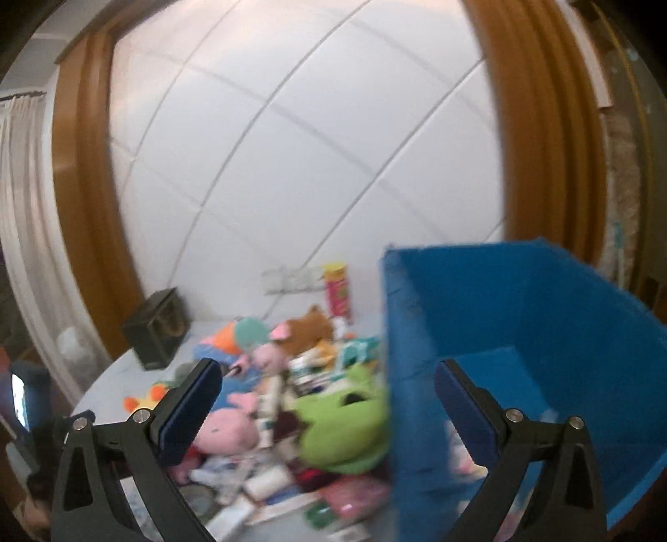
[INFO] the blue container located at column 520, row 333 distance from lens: 20.9 in.
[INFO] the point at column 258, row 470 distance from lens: 14.1 in.
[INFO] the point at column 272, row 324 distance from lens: 37.9 in.
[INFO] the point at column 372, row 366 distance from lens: 20.9 in.
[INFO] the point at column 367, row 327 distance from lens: 31.4 in.
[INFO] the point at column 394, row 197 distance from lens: 29.1 in.
